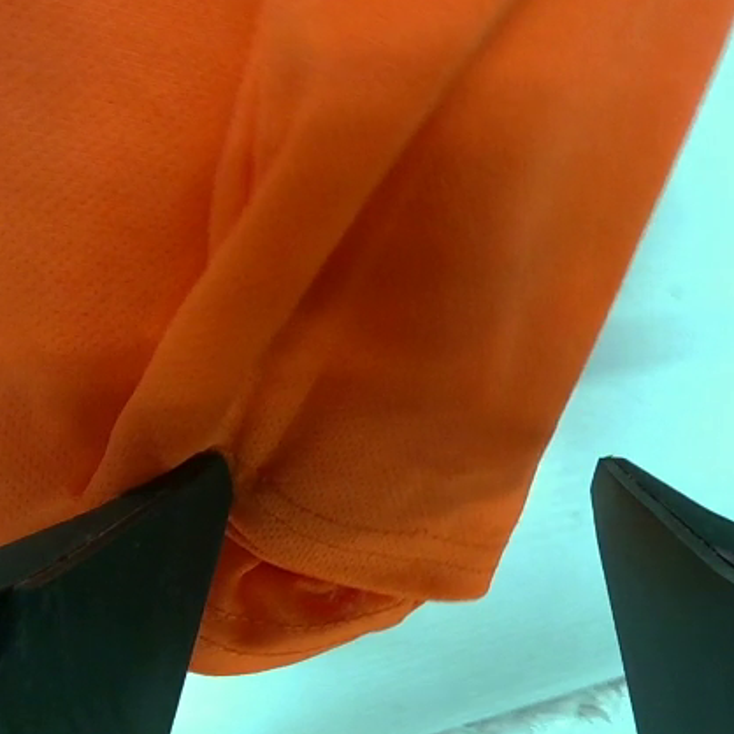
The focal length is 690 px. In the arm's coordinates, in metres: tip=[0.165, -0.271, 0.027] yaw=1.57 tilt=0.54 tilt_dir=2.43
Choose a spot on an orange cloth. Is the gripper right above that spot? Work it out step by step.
Orange cloth: pixel (301, 218)
Going straight down, the gripper lands at: (404, 467)
Offset right in the picture: about -0.017 m
Offset up in the picture: about 0.054 m
Picture right, in the arm's axes = (cos(yaw), sin(yaw)) = (cos(1.57), sin(1.57)) = (0.001, 1.000)
Picture up, in the arm's axes = (-sin(yaw), cos(yaw)) = (-1.000, 0.001)
Move = offset right * picture right + offset up * picture up = -0.017 * (0.001, 1.000) + 0.054 * (-1.000, 0.001) = (-0.054, -0.017) m
New position = tip + move = (0.165, -0.271) + (-0.054, -0.017) = (0.111, -0.288) m
Distance to move = sqrt((-0.054)^2 + (-0.017)^2) = 0.057 m
Lined up (within 0.02 m)? 0.057 >= 0.02, so no
